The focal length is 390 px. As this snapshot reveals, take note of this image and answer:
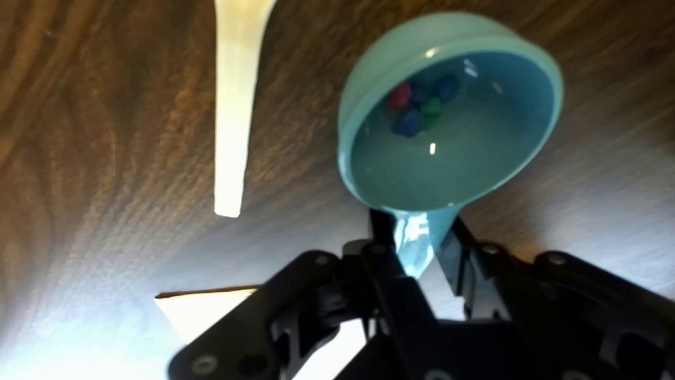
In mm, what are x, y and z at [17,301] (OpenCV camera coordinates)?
(-185, 63, 222)

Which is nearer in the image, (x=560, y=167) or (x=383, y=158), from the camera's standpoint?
(x=383, y=158)

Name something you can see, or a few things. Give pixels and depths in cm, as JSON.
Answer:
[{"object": "short handle", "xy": [414, 239], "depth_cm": 15.3}, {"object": "blue-green scoop-like cup", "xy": [474, 159], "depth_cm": 12.2}]

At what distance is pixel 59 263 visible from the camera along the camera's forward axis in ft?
0.650

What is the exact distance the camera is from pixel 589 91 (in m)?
0.135

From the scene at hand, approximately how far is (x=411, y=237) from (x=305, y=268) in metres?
0.053

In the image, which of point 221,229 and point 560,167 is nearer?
point 560,167

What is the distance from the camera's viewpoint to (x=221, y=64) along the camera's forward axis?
0.117 meters

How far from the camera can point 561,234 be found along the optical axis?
0.185 m

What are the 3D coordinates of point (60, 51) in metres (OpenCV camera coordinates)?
(-0.090, -0.045, 0.125)

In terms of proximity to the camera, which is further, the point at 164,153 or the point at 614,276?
the point at 164,153

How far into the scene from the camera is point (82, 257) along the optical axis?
0.641ft

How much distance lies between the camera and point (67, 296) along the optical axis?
21.9 cm

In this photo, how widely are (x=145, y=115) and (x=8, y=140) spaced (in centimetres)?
5.7

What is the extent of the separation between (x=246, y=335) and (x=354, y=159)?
2.22 inches

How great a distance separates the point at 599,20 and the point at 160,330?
0.885ft

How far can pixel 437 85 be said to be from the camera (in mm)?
115

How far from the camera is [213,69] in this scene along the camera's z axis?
0.423ft
